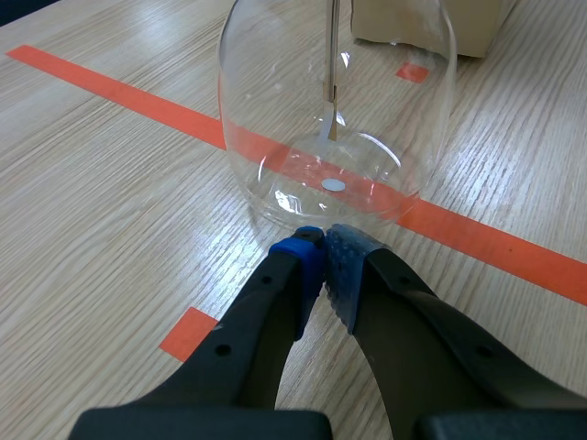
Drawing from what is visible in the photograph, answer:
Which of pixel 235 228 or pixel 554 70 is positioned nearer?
pixel 235 228

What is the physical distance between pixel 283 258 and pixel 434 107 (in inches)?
6.50

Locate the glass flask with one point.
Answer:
(266, 138)

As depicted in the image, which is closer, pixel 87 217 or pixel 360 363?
pixel 360 363

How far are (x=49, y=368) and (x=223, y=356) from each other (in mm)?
116

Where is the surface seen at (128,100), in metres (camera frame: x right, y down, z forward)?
(-0.117, -0.089, 0.250)

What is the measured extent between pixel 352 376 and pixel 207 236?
0.298 ft

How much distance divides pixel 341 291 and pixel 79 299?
0.119 meters

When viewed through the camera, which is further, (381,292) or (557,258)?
(557,258)

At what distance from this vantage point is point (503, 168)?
184 mm

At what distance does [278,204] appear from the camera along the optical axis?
17.5 centimetres

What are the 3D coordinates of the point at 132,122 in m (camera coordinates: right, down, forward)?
(-0.107, -0.069, 0.234)

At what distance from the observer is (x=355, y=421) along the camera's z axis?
0.395 feet

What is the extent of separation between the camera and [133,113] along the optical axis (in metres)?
0.241

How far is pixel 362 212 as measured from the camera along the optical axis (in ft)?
0.561

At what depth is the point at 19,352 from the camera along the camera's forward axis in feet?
0.475

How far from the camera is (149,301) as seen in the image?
154mm

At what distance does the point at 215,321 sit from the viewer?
14.6 centimetres
